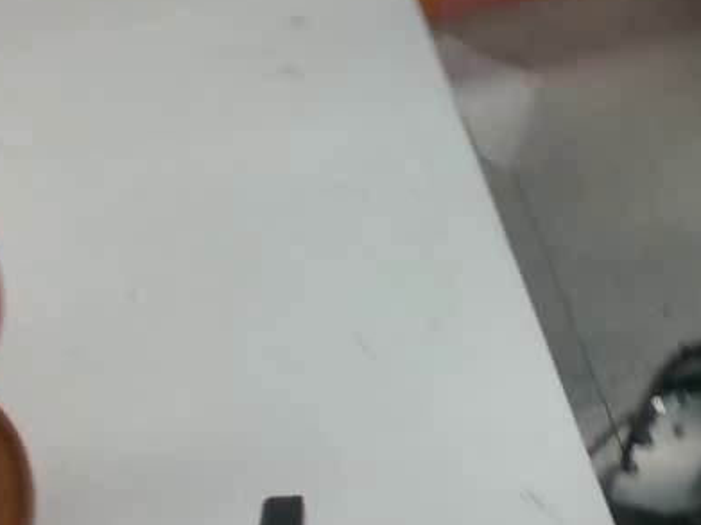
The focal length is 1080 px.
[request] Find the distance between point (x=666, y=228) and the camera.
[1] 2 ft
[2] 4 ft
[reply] [2]
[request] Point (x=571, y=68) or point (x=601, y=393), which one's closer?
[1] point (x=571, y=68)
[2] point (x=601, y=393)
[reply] [2]
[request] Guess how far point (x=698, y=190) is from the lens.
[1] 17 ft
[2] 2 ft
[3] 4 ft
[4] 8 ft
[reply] [3]
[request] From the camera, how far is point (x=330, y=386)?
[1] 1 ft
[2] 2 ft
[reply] [2]
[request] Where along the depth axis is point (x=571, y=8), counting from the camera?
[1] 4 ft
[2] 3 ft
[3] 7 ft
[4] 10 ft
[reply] [1]
